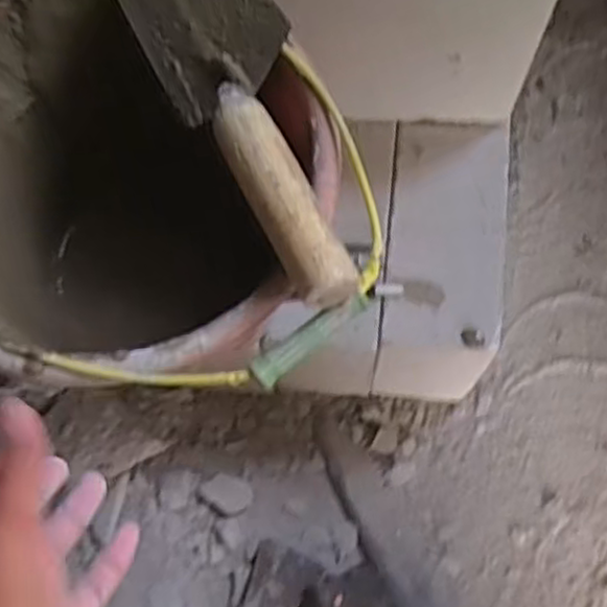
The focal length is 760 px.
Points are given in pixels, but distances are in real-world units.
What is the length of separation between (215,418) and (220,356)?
1.262 feet

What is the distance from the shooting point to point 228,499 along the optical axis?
766 millimetres

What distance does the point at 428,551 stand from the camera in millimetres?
747

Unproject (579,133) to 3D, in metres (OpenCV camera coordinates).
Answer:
(0.330, -0.203, 0.901)

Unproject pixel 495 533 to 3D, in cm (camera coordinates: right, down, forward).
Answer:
(19.9, 23.8, 75.7)

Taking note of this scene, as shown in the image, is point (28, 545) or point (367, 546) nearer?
point (28, 545)

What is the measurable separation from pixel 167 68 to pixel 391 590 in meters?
0.524

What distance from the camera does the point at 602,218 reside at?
2.835 ft

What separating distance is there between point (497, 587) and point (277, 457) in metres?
0.262

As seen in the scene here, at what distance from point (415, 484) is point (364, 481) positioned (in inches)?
2.14

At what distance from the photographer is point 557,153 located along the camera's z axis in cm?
89.4

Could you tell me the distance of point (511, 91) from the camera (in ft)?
2.083

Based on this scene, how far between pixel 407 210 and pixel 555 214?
0.292 metres

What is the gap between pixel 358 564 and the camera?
74.1 centimetres

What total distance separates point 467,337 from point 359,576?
10.79 inches

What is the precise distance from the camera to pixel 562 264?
849 millimetres

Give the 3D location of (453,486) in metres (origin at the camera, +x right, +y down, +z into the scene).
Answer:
(0.158, 0.192, 0.771)

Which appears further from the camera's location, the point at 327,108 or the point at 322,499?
the point at 322,499

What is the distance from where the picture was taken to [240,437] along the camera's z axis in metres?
0.785

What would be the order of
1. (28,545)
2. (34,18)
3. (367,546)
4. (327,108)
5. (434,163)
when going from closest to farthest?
(28,545) < (327,108) < (34,18) < (434,163) < (367,546)

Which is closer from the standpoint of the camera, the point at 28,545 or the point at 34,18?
the point at 28,545

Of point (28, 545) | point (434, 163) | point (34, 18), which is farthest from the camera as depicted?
point (434, 163)

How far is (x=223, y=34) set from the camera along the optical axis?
0.484m
